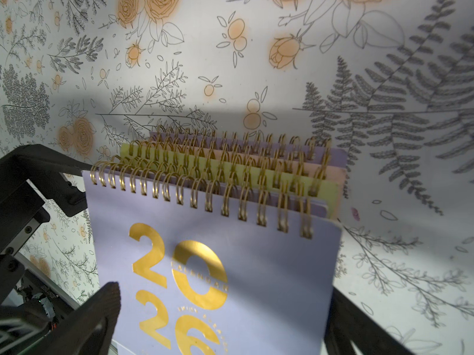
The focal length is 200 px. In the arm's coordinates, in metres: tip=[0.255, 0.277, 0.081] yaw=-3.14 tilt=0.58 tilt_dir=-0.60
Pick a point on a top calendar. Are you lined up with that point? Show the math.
Top calendar: pixel (250, 261)
Going straight down, the gripper lands at: (221, 283)
Gap right in the image ≈ 0.015 m
Gap up in the image ≈ 0.016 m
Image right, in the arm's axes = (cos(yaw), sin(yaw)) = (cos(-3.14), sin(-3.14)) = (-1.000, -0.002)
Image up, in the arm's axes = (-sin(yaw), cos(yaw)) = (0.002, -1.000)
Move = gap right * image right + gap up * image up = 0.015 * (-1.000, -0.002) + 0.016 * (0.002, -1.000) = (-0.015, -0.016) m
Goal = tip + move = (0.255, 0.277) + (-0.015, -0.016) = (0.240, 0.261) m
Distance to move = sqrt((-0.015)^2 + (-0.016)^2) = 0.022 m
Lined up (within 0.02 m)? 0.022 >= 0.02, so no
